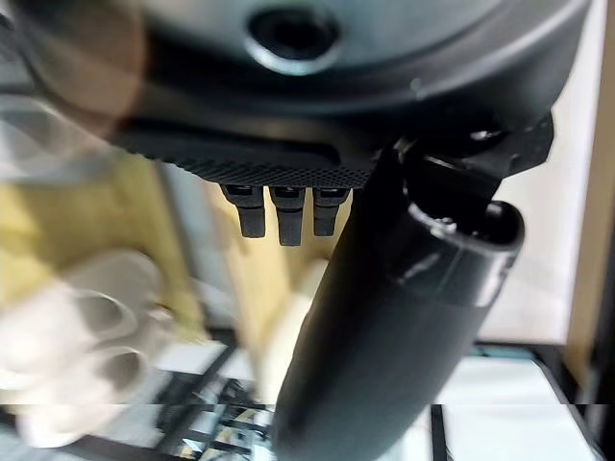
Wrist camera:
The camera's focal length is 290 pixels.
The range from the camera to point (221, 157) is 64 millimetres.
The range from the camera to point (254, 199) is 130 millimetres.
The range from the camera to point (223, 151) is 61 millimetres.
